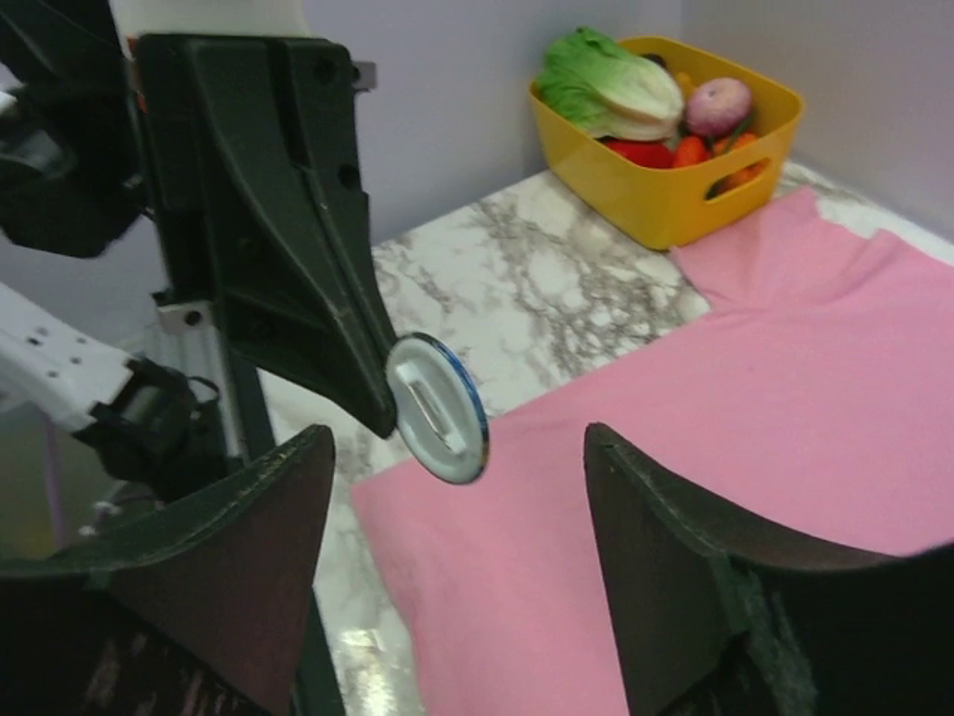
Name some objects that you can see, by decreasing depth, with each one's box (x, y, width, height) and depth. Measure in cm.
- green lettuce: [537, 27, 147, 115], 67.4 cm
- orange carrot: [672, 136, 38, 33], 67.3 cm
- purple onion: [686, 78, 67, 59], 65.5 cm
- yellow plastic basket: [529, 37, 274, 214], 61.3 cm
- pink cloth: [353, 189, 601, 527], 50.8 cm

